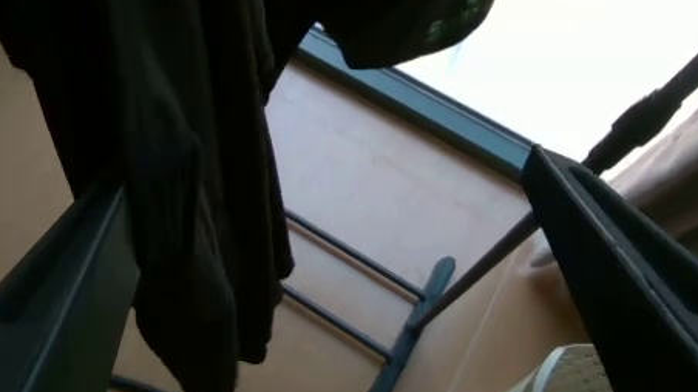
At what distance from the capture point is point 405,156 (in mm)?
1375

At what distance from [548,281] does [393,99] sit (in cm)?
61.8

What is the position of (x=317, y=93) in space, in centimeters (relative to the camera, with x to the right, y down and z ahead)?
(-9.4, -29.3, 142.3)

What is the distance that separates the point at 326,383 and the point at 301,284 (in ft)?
0.74

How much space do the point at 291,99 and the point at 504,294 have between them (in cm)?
75.4

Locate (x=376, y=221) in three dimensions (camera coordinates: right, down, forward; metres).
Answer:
(0.064, 0.064, 1.272)

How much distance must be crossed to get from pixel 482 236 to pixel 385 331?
361mm

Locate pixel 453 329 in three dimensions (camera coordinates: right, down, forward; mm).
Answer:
(237, 308, 1184)

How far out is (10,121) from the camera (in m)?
1.27

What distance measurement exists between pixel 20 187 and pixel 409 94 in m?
1.06

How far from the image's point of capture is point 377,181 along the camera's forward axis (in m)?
1.33

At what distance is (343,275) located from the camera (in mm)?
1201

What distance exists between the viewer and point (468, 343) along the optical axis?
117.6 cm

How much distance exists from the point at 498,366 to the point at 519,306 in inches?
6.30

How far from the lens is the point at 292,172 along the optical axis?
1297 mm

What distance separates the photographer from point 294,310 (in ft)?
3.74

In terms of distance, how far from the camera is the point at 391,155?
4.497 feet

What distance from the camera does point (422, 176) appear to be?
1.36 metres
